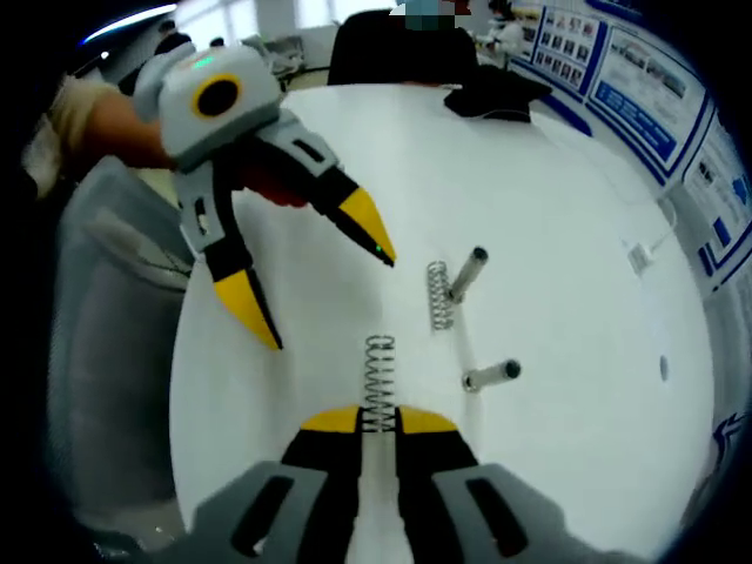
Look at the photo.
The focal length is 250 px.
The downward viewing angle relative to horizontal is 61°.
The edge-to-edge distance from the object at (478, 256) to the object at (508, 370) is 0.054 m.
